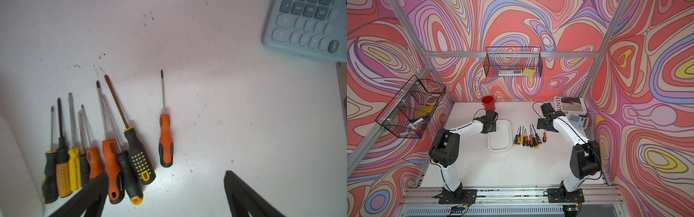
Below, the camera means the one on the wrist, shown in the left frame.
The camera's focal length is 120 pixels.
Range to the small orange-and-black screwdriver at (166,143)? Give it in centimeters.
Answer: It's about 19.9 centimeters away.
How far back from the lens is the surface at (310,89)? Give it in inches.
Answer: 8.5 inches from the camera.
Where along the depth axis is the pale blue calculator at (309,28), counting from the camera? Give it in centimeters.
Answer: Roughly 19.0 centimeters from the viewpoint.
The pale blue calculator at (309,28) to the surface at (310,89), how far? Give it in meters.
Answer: I'd say 0.094 meters.
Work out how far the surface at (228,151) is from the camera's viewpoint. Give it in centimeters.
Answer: Its depth is about 22.2 centimeters.
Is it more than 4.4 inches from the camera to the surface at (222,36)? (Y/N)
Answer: Y
